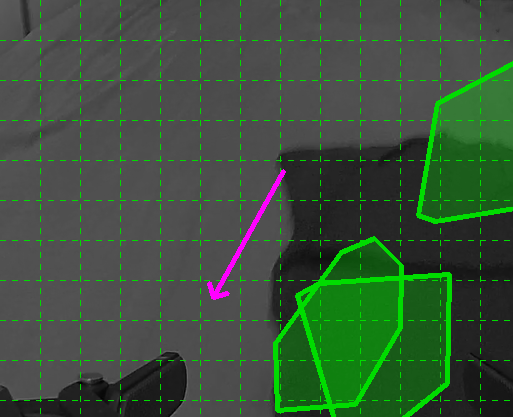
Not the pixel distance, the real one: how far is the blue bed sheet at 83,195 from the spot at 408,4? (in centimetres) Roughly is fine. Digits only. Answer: 95
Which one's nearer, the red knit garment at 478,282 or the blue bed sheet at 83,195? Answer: red knit garment
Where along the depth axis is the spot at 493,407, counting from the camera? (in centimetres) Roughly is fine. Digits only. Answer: 10
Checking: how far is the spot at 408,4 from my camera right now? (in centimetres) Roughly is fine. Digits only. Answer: 101
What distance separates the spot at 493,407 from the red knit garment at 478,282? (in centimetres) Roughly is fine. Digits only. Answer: 25
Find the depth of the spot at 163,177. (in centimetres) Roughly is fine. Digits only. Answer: 44
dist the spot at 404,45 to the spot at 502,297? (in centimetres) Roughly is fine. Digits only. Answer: 59
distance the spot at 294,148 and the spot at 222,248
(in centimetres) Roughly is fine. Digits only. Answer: 16
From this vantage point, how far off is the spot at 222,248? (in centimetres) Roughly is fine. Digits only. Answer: 37
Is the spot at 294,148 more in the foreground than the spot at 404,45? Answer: yes
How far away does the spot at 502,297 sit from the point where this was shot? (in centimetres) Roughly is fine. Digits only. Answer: 31
